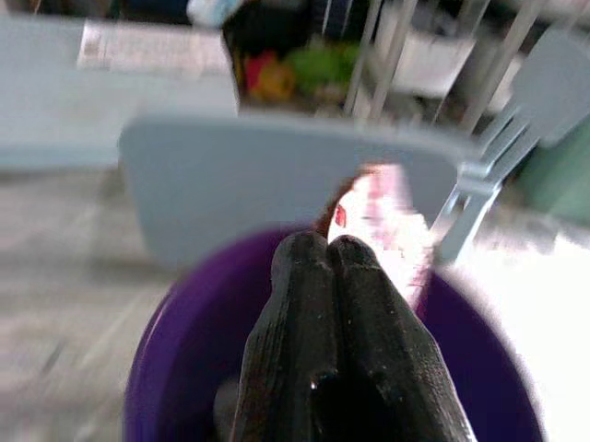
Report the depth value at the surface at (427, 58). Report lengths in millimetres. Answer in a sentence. The camera sees the surface at (427, 58) at a depth of 1092 mm.
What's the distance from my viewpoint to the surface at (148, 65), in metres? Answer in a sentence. The range from the camera to the surface at (148, 65) is 0.794 m.
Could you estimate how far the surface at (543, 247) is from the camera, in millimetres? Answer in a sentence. The camera sees the surface at (543, 247) at a depth of 1304 mm.
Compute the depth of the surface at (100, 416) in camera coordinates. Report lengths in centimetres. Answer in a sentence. Along the camera's viewing axis, the surface at (100, 416) is 74.8 cm out.
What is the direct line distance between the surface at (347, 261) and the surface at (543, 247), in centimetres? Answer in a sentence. The direct distance between the surface at (347, 261) and the surface at (543, 247) works out to 149.5 cm.
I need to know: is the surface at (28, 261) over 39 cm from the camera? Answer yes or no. Yes
